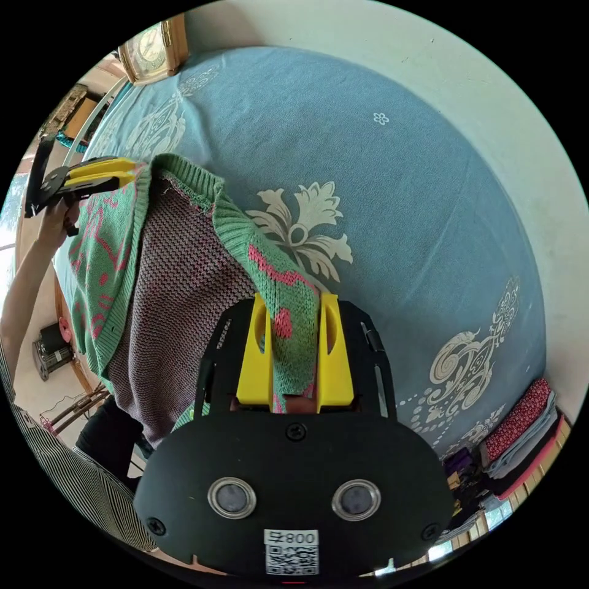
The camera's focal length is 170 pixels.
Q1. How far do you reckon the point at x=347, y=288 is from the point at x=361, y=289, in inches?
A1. 0.7in

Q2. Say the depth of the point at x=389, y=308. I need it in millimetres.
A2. 191mm

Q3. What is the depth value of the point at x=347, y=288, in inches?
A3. 7.5in

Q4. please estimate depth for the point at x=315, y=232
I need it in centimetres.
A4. 18.2cm

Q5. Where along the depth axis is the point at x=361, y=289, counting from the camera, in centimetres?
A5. 19.0cm

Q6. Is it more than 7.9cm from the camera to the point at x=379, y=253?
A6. yes

